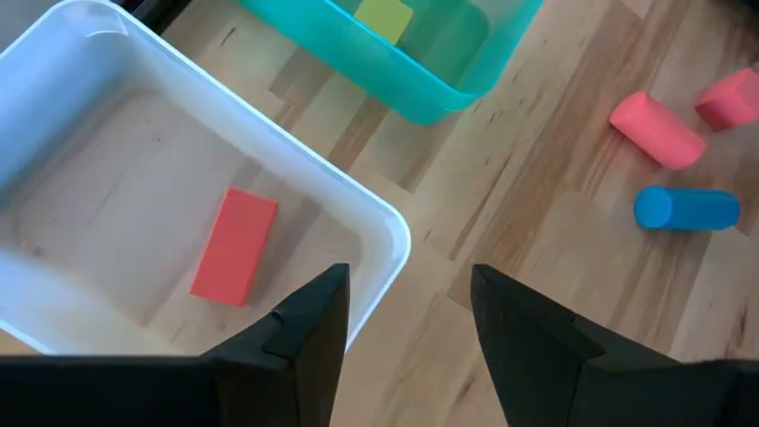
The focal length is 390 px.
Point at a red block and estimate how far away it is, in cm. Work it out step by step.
Pixel: (246, 215)
Endpoints: (216, 301), (253, 196)
Size in the image = sqrt((253 - 216)^2 + (301 - 196)^2) = 111 px
Actual size: about 5.9 cm
Depth = focal length * actual size / size in the image = 390 * 5.9 / 111 = 20.7 cm
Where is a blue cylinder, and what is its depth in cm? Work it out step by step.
Pixel: (686, 209)
Endpoints: (687, 230), (688, 189)
Size in the image = sqrt((688 - 687)^2 + (230 - 189)^2) = 41 px
Actual size: about 2.9 cm
Depth = focal length * actual size / size in the image = 390 * 2.9 / 41 = 27.6 cm
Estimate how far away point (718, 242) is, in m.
0.299
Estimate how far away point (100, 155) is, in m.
0.212
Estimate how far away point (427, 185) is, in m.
0.254
